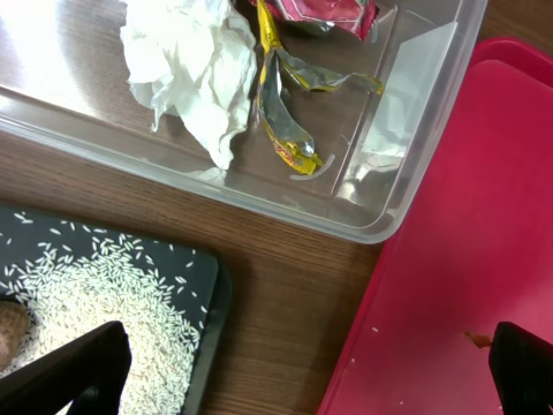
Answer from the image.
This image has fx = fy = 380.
<question>i need the depth for point (202,285)
Report lengths in millimetres. Digits only.</question>
<answer>279</answer>
<question>What's the straight distance from point (336,278) over to point (336,119)? Report lengths in millimetres. Digits only.</question>
<answer>126</answer>
<question>Distance from camera to point (172,220): does it exceed 600 millimetres? (yes/no)</question>
<answer>no</answer>
<question>Based on this photo, what's the distance between point (202,285) and point (172,220)? Report lengths in millimetres. Digits only.</question>
<answer>52</answer>
